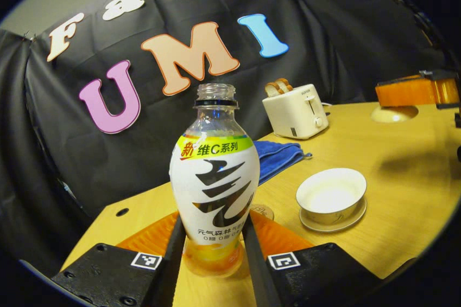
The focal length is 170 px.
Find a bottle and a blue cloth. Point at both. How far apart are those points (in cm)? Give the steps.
Bottle: pixel (214, 162), depth ≈ 8.1 cm
Blue cloth: pixel (279, 155), depth ≈ 34.7 cm
Offset across the image ≈ 13.9 cm
Depth offset = 34.7 - 8.1 = 26.6 cm
Straight-line distance = sqrt(offset across the image^2 + depth offset^2) = sqrt(13.9^2 + 26.6^2) = 30.0 cm
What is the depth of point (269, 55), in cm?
70.1
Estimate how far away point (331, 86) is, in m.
0.773
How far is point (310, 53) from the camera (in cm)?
71.5
